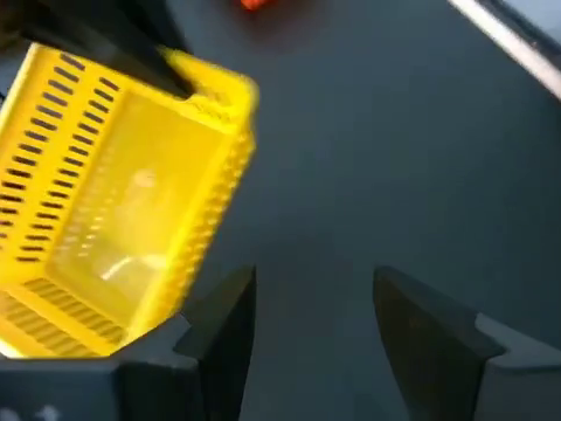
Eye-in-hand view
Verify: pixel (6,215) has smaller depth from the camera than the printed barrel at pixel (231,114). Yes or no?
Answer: I can't tell, because I don't see any printed barrel.
How far is pixel (324,393) from me, looking through this camera? Measure in cm. Reply in plain English.
Answer: Maybe 25.2 centimetres.
